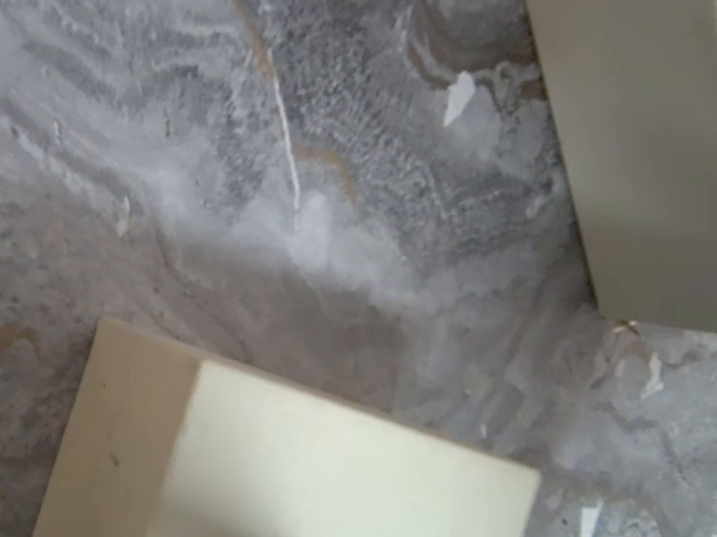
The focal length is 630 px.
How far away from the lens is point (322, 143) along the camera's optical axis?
0.135m

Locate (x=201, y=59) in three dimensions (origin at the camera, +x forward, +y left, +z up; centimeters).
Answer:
(11.4, 2.8, 3.6)

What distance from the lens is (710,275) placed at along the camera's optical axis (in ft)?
0.602

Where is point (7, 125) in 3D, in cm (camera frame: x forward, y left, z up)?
(9.0, 5.5, 2.2)

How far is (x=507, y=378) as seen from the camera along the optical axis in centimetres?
18.6

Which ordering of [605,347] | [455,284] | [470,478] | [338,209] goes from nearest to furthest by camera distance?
[470,478] → [338,209] → [455,284] → [605,347]

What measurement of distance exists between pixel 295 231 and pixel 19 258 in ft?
0.189

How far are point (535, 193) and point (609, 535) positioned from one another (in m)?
0.108

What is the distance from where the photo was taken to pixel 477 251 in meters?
0.172

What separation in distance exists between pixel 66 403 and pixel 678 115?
5.55 inches

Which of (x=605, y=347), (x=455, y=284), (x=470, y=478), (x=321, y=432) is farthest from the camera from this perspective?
(x=605, y=347)

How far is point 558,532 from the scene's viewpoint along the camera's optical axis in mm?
210

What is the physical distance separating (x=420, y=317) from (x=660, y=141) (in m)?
0.063

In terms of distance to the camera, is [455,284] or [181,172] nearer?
[181,172]

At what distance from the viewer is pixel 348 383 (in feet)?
0.483

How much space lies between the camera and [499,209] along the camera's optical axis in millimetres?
176

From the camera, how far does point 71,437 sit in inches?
3.85

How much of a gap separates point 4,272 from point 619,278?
0.160m

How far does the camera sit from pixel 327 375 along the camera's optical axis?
143 millimetres

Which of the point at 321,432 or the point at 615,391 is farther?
the point at 615,391

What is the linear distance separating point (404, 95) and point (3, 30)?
8.8 cm

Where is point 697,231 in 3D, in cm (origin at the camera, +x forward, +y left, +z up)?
(17.9, -7.1, 0.8)
